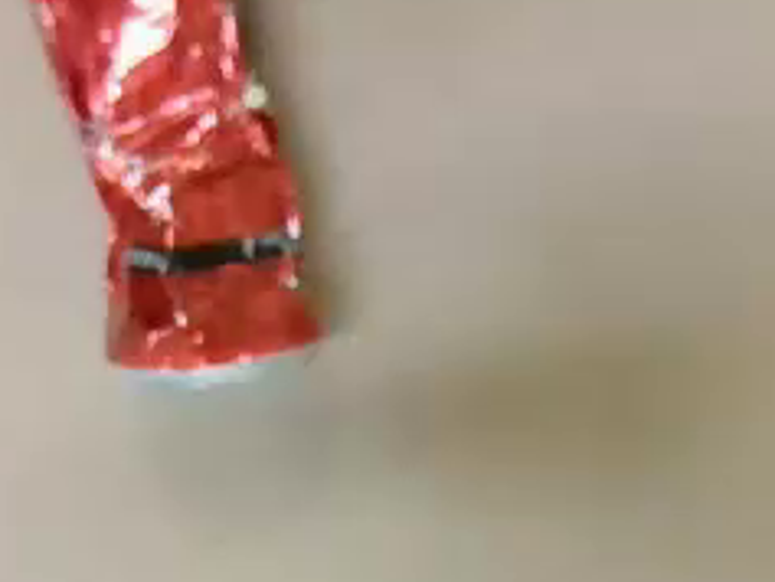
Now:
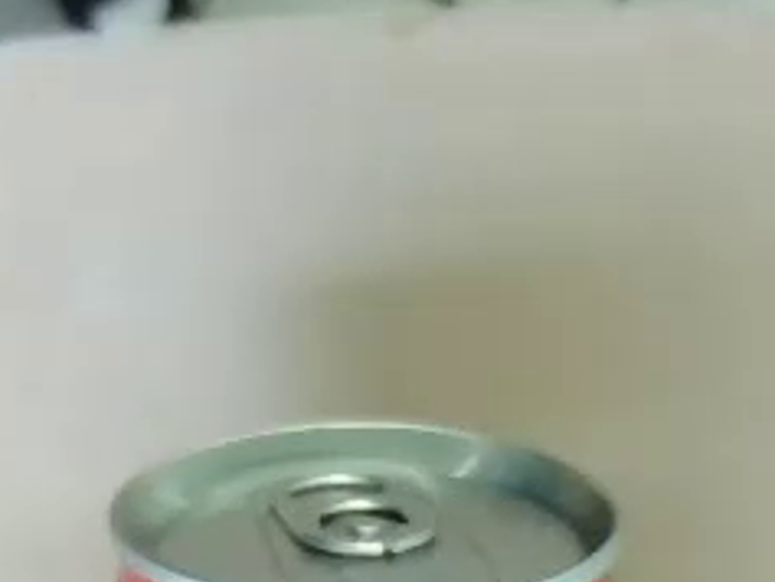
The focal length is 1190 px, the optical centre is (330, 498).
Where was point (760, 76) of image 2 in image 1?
out of view
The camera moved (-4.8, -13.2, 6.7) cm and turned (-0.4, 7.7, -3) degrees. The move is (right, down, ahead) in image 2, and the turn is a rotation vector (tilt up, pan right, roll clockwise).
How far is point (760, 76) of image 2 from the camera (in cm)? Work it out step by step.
Match in image 1: out of view, so can't triangulate
Depth by eye ≈ 16.6 cm
